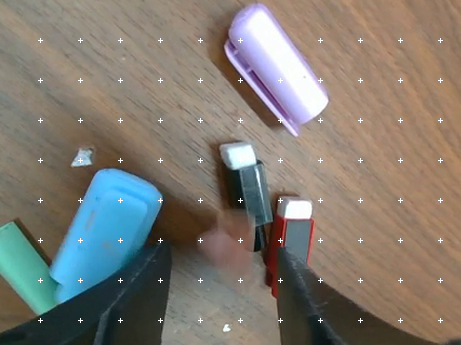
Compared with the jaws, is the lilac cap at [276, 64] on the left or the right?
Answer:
right
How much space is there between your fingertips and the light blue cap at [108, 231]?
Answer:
4.1 cm
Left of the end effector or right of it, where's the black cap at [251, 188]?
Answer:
right
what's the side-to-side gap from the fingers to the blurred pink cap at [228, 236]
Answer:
right by 0.2 cm
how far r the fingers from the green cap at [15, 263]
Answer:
6.6 cm
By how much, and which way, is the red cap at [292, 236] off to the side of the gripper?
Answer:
right by 2.6 cm
